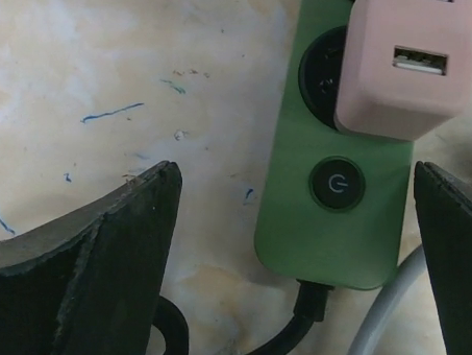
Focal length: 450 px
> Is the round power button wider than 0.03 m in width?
nope
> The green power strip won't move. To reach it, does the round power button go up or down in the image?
down
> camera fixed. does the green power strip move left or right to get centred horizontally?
left
